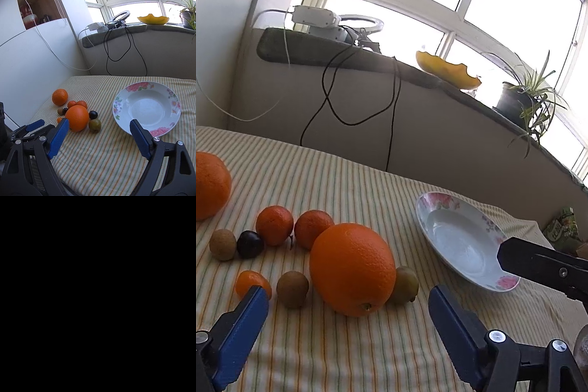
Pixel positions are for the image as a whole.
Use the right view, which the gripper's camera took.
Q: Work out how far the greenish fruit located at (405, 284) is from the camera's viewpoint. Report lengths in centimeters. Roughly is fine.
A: Its depth is about 19 centimeters.
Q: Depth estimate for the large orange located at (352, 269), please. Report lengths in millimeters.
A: Somewhere near 146 millimeters.
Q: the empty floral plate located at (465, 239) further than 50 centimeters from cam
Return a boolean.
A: False
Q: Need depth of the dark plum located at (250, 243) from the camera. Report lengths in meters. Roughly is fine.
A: Depth: 0.17 meters.
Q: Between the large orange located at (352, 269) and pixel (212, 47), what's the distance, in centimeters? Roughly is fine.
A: The distance is about 45 centimeters.
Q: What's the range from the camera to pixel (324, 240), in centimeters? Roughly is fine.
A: It's about 16 centimeters away.
